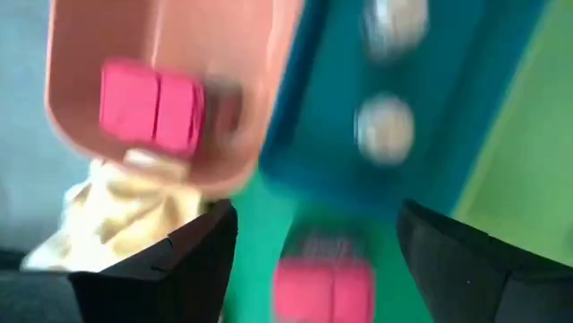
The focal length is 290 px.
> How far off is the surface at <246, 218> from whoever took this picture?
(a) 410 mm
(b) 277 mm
(b) 277 mm
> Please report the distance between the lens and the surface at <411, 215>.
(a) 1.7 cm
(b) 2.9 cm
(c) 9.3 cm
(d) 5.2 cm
(c) 9.3 cm
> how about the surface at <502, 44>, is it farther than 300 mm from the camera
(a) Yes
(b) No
(b) No
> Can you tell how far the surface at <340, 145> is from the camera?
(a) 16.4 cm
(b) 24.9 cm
(b) 24.9 cm
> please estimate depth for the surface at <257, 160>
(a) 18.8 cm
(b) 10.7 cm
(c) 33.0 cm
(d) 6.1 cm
(a) 18.8 cm
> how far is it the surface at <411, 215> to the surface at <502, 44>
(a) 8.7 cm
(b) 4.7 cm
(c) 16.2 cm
(c) 16.2 cm
